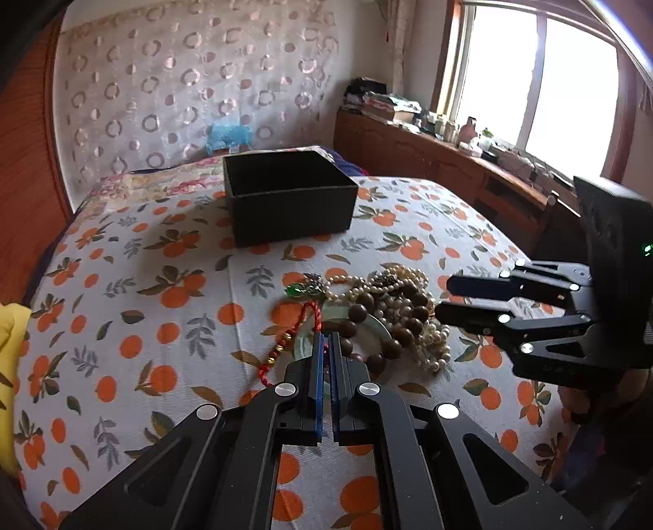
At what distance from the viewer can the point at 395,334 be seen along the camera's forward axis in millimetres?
171

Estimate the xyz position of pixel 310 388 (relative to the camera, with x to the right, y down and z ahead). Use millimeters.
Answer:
(-5, 38, 79)

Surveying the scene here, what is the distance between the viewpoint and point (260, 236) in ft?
0.78

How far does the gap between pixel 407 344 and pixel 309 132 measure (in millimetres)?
2251

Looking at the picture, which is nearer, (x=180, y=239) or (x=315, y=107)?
(x=180, y=239)

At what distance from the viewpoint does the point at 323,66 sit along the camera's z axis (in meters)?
1.57

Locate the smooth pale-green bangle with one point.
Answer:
(377, 326)

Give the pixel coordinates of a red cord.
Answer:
(286, 345)

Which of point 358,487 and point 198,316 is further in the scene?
point 198,316

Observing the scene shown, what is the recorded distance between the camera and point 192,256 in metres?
0.22

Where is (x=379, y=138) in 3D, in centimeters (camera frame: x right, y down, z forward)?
(40.3, -104.8, 164.9)

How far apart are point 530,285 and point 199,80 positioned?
2.16 m

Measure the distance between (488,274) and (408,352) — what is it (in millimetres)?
176

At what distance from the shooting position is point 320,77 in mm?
1641

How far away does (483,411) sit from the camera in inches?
5.55

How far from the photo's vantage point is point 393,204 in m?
0.35

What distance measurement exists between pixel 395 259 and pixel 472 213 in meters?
0.26

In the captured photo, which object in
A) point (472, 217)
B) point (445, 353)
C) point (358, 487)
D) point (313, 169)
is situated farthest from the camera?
point (472, 217)

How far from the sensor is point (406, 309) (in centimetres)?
18.1
